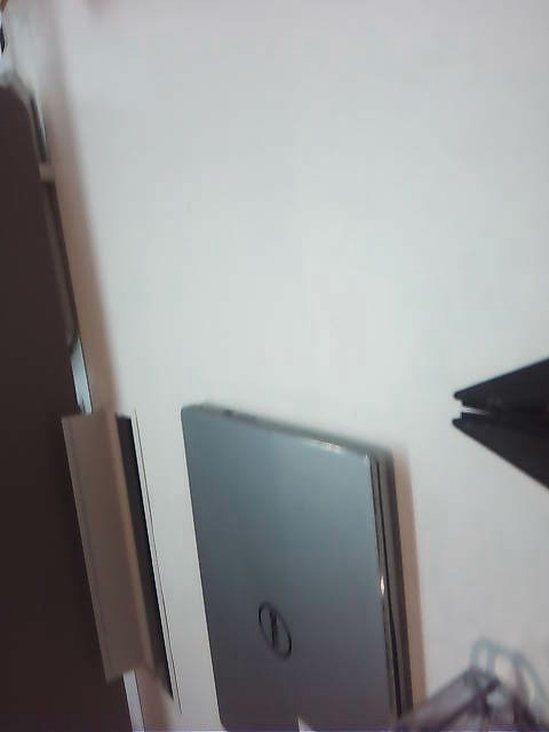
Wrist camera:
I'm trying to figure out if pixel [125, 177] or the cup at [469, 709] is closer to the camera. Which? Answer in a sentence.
Of the cup at [469, 709] and pixel [125, 177], the one nearer the lens is the cup at [469, 709].
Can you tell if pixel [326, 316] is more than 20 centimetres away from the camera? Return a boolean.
True
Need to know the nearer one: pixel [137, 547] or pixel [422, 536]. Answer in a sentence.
When pixel [137, 547] and pixel [422, 536] are compared by distance to the camera, the closer is pixel [422, 536].
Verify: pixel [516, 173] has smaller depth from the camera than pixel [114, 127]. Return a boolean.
True
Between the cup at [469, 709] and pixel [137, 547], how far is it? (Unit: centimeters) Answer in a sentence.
From pixel [137, 547] to the cup at [469, 709] it is 53.6 centimetres.
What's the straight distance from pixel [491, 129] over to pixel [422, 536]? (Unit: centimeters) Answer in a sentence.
The distance of pixel [491, 129] from pixel [422, 536] is about 21.3 centimetres.
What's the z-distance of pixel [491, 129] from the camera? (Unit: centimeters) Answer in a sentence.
Relative to the camera, pixel [491, 129] sits at a depth of 22.8 centimetres.
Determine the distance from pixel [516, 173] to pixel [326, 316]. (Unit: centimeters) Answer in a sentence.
The straight-line distance between pixel [516, 173] and pixel [326, 316] is 13.7 centimetres.
